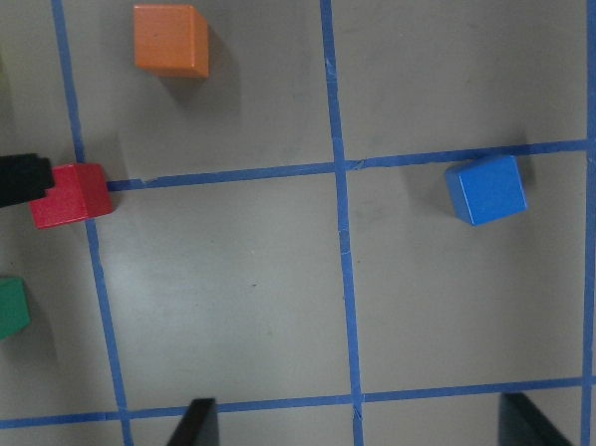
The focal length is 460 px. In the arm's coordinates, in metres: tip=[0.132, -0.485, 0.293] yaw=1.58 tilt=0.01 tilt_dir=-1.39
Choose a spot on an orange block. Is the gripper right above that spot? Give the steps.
Orange block: pixel (171, 32)
Going straight down, the gripper lands at: (337, 267)
Error right in the image ≈ -0.131 m
Error up in the image ≈ 0.203 m
Image right, in the arm's axes = (cos(yaw), sin(yaw)) = (cos(1.58), sin(1.58)) = (-0.009, 1.000)
Image up, in the arm's axes = (-sin(yaw), cos(yaw)) = (-1.000, -0.009)
Move = error right × image right + error up × image up = -0.131 × (-0.009, 1.000) + 0.203 × (-1.000, -0.009) = (-0.202, -0.133) m
New position = tip + move = (0.132, -0.485) + (-0.202, -0.133) = (-0.070, -0.618) m
Distance to move = √((-0.202)² + (-0.133)²) = 0.242 m
Lined up (within 0.02 m)? 0.242 ≥ 0.02, so no
